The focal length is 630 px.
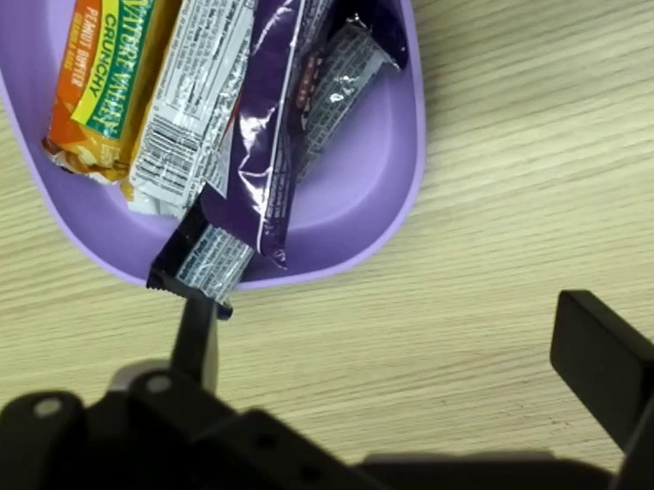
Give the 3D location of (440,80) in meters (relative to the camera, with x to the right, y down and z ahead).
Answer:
(0.047, -0.070, 0.275)

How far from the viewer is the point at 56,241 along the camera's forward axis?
1.115ft

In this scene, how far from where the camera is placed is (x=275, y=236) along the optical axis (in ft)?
0.832

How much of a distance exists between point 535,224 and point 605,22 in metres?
0.087

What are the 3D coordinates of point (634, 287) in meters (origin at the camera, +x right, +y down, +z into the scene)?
(0.137, 0.019, 0.298)

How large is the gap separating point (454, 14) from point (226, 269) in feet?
0.473

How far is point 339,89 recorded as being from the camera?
10.26 inches

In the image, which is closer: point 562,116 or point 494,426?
point 562,116

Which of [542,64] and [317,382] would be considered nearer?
[542,64]

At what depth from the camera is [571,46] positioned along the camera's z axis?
0.859 ft

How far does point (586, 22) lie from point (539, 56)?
0.78 inches

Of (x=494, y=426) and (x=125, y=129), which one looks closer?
(x=125, y=129)

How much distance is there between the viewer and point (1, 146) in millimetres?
322

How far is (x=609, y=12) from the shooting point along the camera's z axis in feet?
0.836

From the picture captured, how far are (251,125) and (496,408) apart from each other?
0.202 meters

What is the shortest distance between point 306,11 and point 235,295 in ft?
0.550

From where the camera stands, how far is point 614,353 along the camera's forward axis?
0.140m

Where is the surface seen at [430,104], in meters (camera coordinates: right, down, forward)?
(0.044, -0.061, 0.280)

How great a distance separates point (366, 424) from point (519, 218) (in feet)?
0.470

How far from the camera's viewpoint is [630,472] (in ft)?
0.292

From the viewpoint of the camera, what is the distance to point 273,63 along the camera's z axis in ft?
0.729
